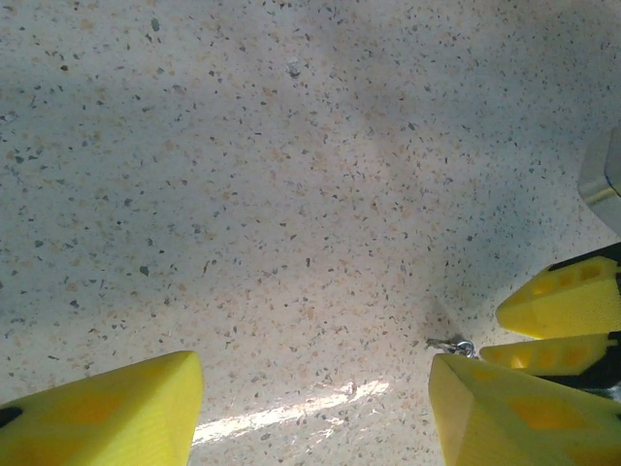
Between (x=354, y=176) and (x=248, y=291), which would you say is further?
(x=354, y=176)

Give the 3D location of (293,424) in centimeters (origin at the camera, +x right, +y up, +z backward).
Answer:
(-0.8, -9.1, -17.7)

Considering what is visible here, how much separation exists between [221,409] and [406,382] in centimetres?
9.8

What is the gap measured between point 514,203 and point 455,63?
0.094 m

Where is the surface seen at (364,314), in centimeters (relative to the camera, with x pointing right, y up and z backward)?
(2.8, -4.2, -19.4)

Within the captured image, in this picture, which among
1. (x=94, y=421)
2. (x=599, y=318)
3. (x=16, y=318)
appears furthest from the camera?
(x=599, y=318)

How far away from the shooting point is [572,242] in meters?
0.259

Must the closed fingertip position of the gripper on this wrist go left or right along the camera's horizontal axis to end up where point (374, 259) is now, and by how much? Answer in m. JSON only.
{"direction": "right", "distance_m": 0.032}

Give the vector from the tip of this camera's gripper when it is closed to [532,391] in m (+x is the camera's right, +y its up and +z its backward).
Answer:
(0.040, 0.004, 0.023)

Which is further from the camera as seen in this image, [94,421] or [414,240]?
[414,240]

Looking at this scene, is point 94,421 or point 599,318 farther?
point 599,318

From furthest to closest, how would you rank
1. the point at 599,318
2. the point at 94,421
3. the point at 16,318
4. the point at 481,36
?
the point at 481,36 > the point at 599,318 > the point at 16,318 > the point at 94,421

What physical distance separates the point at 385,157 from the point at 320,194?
44 mm

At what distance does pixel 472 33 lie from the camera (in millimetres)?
232

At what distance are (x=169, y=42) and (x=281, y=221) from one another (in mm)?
93

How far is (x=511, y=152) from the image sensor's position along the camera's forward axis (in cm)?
24.0

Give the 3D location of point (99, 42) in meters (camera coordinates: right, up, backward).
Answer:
(-0.086, 0.078, -0.153)

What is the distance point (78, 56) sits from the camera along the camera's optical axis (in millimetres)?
150

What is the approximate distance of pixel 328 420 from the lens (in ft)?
0.604

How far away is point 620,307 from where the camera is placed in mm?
162

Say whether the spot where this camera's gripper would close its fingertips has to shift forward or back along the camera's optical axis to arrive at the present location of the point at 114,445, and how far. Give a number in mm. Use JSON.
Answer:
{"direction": "back", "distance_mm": 37}

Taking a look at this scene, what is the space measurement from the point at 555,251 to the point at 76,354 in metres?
0.279

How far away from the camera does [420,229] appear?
21.0cm

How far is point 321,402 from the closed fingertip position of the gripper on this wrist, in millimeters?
102

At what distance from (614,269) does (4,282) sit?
24.7 centimetres

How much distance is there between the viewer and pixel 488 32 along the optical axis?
0.237m

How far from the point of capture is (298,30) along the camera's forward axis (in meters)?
0.187
